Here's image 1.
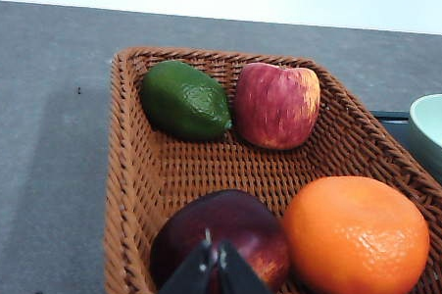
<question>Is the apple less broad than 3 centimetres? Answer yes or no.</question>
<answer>no</answer>
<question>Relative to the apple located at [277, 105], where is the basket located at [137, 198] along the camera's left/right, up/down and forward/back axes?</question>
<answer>8.8 centimetres left; 6.0 centimetres down; 10.3 centimetres back</answer>
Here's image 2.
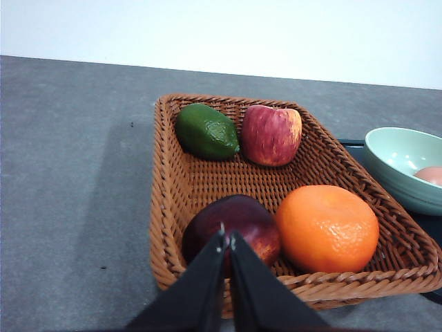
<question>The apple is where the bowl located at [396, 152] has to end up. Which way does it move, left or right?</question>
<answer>left</answer>
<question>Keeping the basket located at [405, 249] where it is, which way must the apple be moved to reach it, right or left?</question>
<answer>right</answer>
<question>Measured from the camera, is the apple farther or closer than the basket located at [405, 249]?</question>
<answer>farther</answer>
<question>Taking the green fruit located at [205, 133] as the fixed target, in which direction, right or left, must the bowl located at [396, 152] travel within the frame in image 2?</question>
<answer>left</answer>
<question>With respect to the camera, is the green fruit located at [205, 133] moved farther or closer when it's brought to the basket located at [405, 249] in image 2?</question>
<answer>closer</answer>
